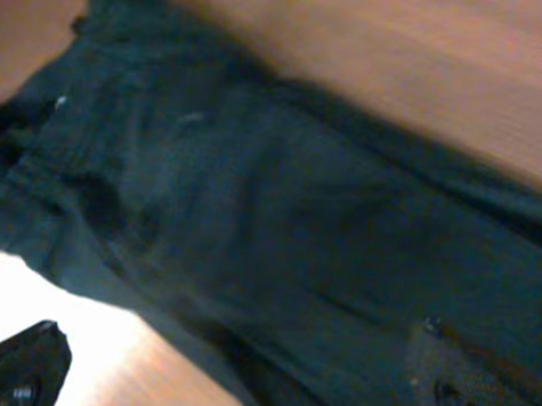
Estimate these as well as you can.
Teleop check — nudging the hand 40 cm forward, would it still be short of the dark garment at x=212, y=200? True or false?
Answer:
False
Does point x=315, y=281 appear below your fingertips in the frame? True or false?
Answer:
False.
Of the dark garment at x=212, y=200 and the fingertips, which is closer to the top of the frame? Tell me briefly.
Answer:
The dark garment at x=212, y=200 is nearer the top of the frame than the fingertips.
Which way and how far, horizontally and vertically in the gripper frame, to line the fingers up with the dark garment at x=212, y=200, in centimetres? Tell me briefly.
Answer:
Go 2.0 cm to the left and 4.6 cm down.
